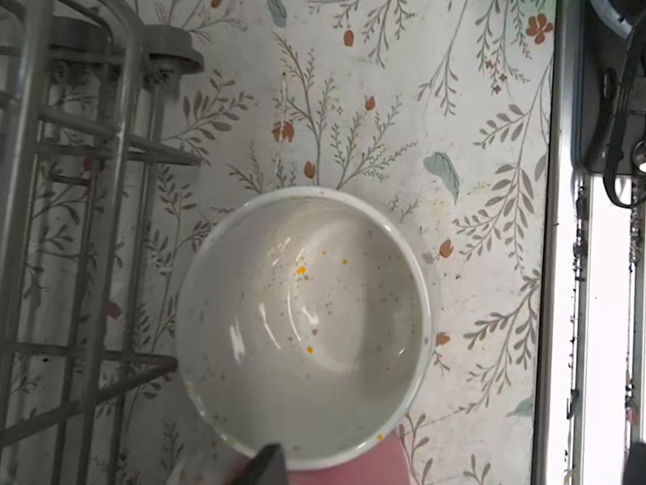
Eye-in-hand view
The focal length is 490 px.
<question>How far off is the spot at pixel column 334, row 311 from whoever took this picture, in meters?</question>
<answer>~0.26 meters</answer>
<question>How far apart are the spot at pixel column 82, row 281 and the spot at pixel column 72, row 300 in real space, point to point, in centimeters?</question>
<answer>~1 centimeter</answer>
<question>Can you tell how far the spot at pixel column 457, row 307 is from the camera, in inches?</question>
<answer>~10 inches</answer>
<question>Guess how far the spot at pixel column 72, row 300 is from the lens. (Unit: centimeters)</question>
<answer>~31 centimeters</answer>
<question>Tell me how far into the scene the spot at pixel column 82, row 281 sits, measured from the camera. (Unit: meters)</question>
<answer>~0.31 meters</answer>
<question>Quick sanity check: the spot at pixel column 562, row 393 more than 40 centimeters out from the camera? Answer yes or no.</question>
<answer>no</answer>
